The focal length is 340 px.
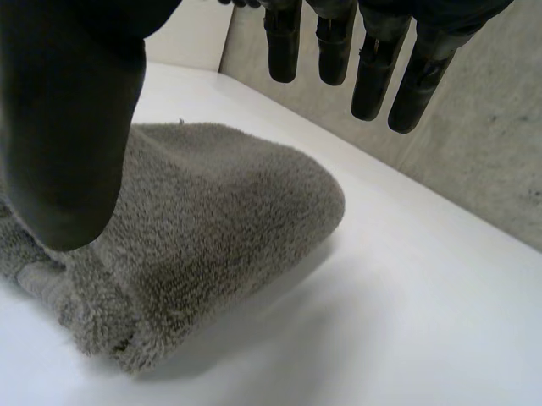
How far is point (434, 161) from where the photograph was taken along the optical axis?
60.9 cm

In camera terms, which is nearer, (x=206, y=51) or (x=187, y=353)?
(x=187, y=353)

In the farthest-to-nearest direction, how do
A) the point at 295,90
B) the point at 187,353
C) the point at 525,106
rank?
the point at 295,90
the point at 525,106
the point at 187,353

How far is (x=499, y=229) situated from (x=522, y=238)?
33 millimetres

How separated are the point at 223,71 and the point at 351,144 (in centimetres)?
45.0

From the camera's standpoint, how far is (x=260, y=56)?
2.760 ft

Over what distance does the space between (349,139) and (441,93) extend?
0.194m

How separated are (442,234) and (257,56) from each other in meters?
0.624

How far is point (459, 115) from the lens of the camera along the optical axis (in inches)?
22.41

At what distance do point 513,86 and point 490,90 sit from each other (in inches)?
1.18

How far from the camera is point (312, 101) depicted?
0.761 m

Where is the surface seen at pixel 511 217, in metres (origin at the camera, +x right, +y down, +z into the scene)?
(0.399, 0.029, 0.542)

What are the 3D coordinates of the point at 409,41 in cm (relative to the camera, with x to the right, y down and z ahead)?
(25.8, -28.9, 60.3)

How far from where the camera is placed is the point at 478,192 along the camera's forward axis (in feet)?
1.864

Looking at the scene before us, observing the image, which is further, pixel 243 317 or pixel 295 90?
pixel 295 90

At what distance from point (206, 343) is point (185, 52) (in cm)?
78.3

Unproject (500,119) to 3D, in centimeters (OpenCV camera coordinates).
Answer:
(37.3, -13.0, 53.2)

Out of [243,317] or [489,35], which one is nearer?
[243,317]

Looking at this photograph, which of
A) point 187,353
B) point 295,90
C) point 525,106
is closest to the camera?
point 187,353

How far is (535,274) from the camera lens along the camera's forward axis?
455 mm

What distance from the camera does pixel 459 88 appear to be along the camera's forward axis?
56.3 centimetres

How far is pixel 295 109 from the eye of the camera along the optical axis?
2.605ft

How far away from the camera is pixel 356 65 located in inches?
26.70
